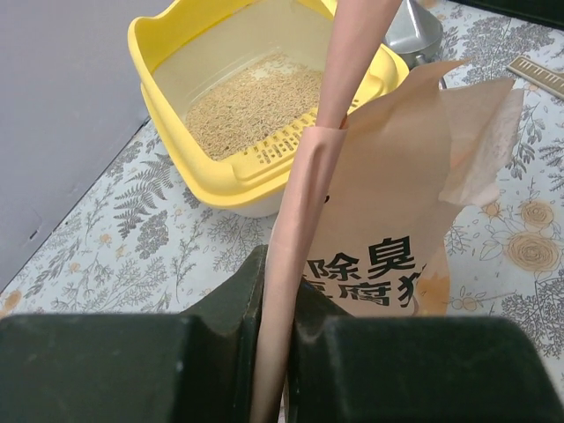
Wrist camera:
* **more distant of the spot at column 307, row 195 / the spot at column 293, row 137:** spot at column 293, row 137
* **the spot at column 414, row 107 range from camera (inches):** 6
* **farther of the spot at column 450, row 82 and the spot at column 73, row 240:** spot at column 73, row 240
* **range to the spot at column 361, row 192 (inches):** 6
